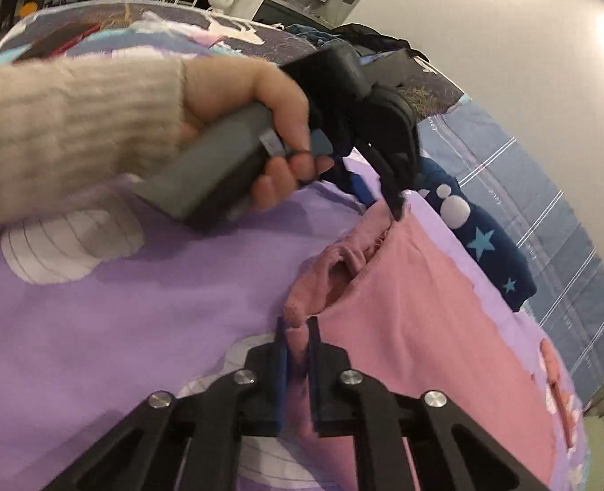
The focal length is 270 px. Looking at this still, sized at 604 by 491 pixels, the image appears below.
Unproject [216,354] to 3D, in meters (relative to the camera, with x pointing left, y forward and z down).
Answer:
(0.039, 0.113, 0.049)

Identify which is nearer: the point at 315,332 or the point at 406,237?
the point at 315,332

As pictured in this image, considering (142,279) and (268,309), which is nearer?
(142,279)

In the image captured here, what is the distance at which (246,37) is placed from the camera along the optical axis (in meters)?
0.558

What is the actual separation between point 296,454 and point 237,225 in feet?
0.447

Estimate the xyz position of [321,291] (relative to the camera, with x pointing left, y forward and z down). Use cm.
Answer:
(-1.1, 14.8, 2.5)

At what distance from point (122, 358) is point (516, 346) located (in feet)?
1.413

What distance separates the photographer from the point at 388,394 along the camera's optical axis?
0.227 feet

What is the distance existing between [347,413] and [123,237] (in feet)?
0.440

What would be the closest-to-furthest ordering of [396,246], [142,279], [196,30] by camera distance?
[142,279], [396,246], [196,30]

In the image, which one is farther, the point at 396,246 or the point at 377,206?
the point at 377,206

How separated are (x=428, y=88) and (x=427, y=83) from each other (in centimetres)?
3.0

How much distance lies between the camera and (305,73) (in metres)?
0.128

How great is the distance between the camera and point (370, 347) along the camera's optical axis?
0.456ft

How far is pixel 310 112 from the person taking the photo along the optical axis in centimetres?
14.1

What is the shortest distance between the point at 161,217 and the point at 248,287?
0.221 ft

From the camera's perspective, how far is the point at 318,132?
153mm

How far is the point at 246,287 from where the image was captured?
0.476 feet

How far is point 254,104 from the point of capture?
130 mm

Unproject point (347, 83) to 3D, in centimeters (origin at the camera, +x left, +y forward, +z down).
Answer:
(-2.4, 12.3, -8.5)

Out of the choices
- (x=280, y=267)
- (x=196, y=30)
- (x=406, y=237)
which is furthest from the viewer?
(x=196, y=30)

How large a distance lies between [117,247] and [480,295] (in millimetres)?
383

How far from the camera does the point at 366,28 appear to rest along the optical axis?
1.096 m
